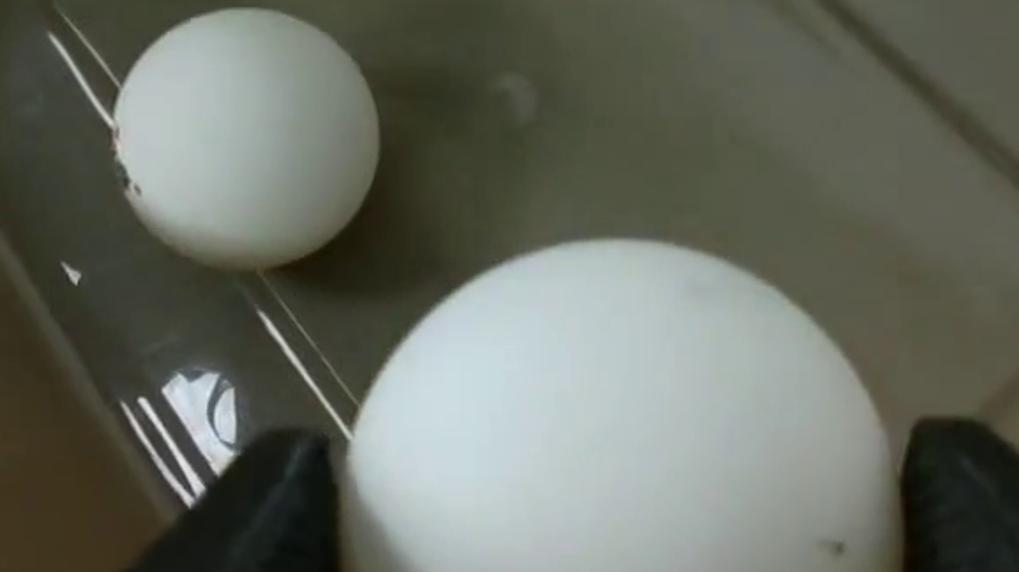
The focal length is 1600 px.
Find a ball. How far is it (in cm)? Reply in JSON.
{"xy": [620, 484], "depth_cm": 10.0}
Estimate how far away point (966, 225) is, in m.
0.232
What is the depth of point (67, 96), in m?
0.285
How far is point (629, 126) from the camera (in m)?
0.252
